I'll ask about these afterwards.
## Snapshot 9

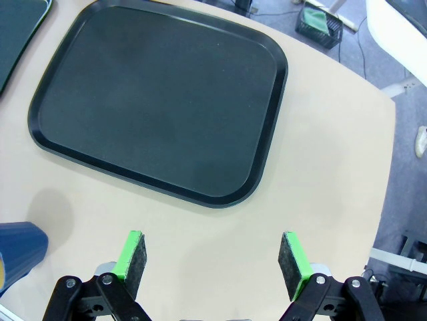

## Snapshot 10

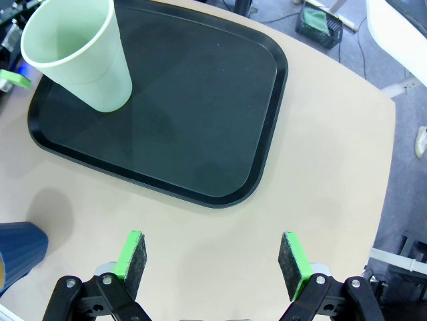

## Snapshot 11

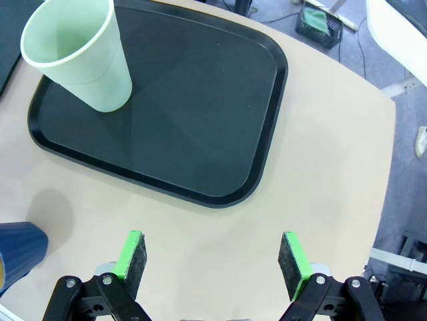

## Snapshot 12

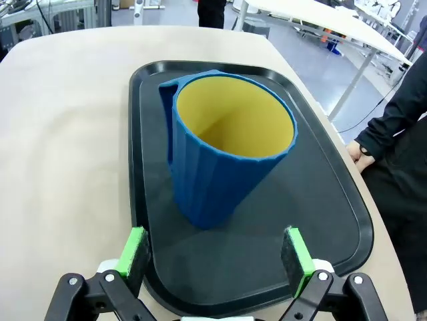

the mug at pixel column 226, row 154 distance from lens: 5.0 inches
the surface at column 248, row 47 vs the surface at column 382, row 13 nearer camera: the surface at column 248, row 47
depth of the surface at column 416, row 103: 13.2 inches
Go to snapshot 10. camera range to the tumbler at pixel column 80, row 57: 5.7 inches
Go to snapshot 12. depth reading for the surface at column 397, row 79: 118.9 inches
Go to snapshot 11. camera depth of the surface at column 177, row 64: 12.4 inches
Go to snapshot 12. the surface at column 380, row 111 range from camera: 92.8 inches
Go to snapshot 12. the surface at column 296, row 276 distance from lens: 4.1 inches
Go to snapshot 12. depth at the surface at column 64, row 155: 9.2 inches
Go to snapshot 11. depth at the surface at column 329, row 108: 13.6 inches
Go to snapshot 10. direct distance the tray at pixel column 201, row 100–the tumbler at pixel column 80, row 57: 7.4 inches
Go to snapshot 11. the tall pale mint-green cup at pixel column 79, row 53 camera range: 5.6 inches
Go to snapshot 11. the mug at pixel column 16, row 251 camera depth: 7.5 inches
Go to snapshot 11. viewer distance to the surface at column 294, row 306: 3.0 inches
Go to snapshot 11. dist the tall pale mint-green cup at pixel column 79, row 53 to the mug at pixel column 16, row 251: 8.7 inches
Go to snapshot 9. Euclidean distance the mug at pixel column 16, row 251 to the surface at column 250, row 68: 15.3 inches
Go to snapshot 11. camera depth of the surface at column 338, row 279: 12.9 inches
